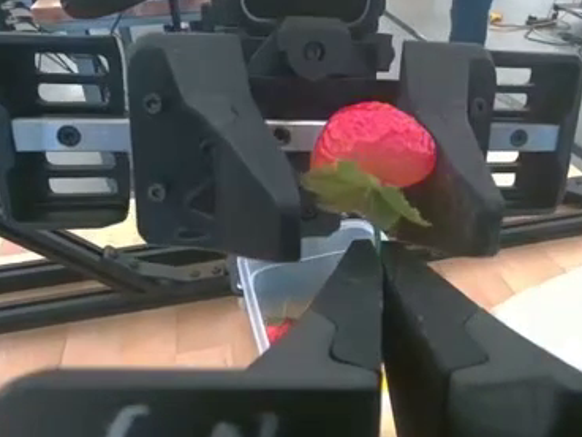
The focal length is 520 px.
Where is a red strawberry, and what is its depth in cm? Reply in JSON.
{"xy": [374, 136], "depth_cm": 11.0}
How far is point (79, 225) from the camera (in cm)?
15.3
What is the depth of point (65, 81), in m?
0.152
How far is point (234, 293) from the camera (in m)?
0.482
